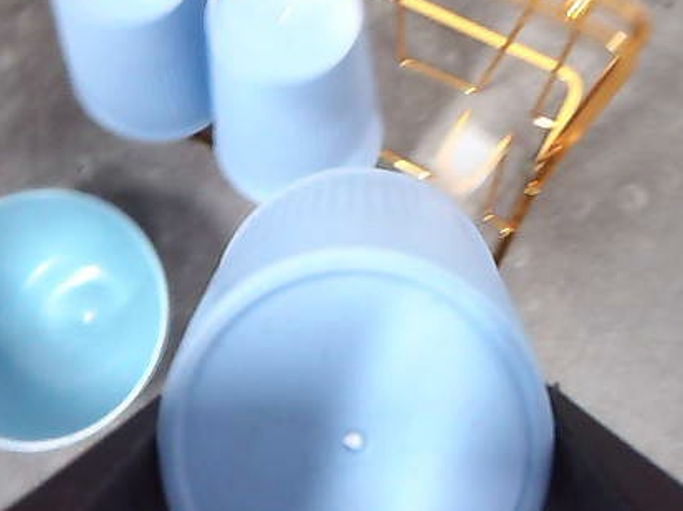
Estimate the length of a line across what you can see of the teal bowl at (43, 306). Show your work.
Physical size ≈ 11.9 cm
Opposite edges: (39, 191), (39, 450)
Apparent size = 450 - 191 = 259 px
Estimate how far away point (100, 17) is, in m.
0.275
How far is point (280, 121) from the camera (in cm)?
28.8
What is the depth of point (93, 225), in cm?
36.4
